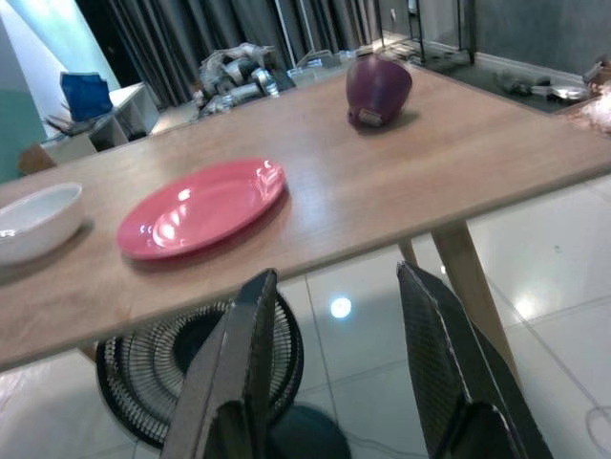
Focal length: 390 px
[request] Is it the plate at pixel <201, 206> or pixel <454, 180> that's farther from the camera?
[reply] the plate at pixel <201, 206>
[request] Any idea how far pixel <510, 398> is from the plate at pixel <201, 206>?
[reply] 0.447 meters
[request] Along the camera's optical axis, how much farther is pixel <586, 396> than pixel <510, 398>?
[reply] 0.793 meters
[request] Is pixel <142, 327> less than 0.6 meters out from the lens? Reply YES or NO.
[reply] YES
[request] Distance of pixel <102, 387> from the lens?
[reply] 0.607 meters
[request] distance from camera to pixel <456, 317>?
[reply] 0.080 meters
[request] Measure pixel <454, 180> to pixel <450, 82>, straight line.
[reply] 0.292 meters
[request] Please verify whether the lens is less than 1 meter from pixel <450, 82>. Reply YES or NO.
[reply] YES
